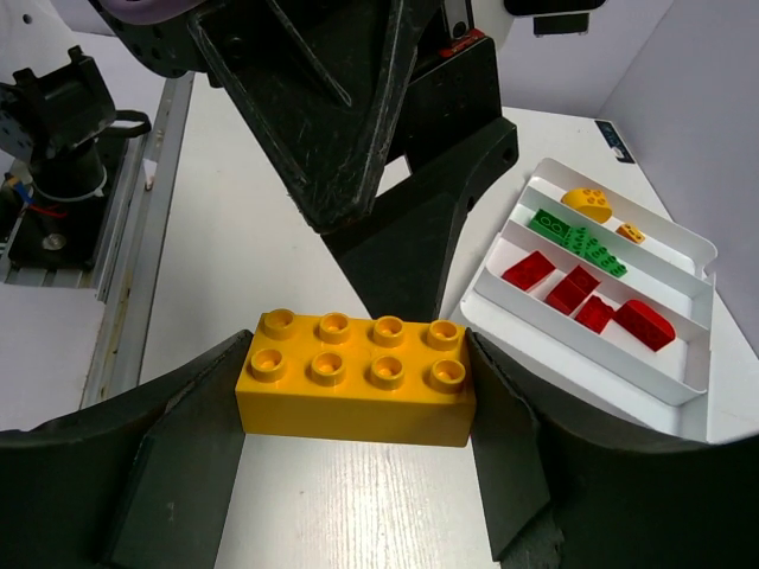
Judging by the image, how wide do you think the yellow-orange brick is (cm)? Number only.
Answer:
3
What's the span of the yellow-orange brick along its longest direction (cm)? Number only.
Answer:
6
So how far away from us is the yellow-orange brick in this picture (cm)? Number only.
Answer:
12
